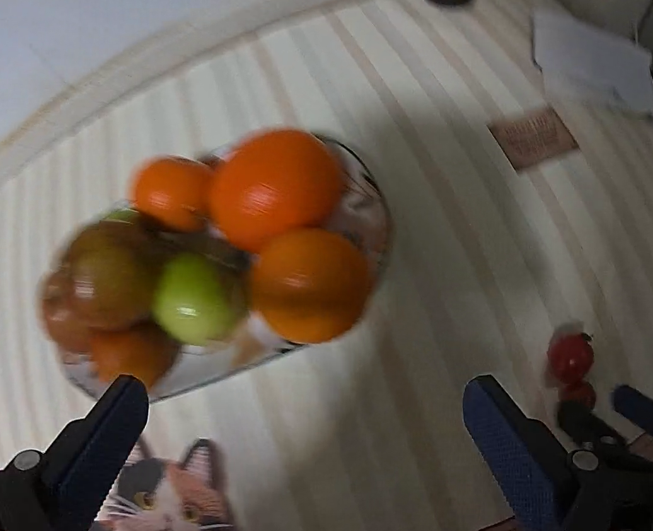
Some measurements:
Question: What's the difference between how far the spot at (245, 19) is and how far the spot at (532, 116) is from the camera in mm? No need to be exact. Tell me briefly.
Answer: I'd say 48 millimeters.

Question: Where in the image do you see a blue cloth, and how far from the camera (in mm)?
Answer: I'd need a view that shows the blue cloth, and this one doesn't.

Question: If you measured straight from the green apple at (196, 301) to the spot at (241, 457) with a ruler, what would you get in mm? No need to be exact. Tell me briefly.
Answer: They're about 115 millimeters apart.

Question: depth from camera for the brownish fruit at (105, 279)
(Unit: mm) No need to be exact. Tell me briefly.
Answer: It's 178 millimeters away.

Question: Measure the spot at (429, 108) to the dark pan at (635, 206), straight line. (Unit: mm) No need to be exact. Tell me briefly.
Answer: I can't answer that: there isn't a dark pan in the photo.

